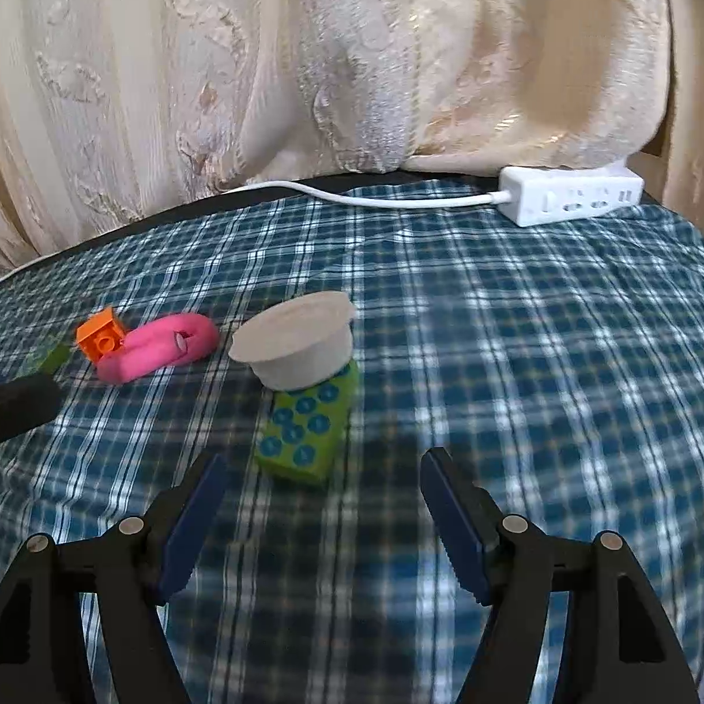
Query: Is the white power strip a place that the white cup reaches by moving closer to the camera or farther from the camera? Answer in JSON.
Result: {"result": "farther"}
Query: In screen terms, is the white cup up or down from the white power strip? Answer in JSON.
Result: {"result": "down"}
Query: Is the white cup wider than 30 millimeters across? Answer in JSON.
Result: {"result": true}
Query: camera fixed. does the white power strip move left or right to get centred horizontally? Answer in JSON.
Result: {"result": "left"}
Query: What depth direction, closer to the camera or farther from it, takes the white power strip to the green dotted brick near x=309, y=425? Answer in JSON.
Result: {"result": "closer"}
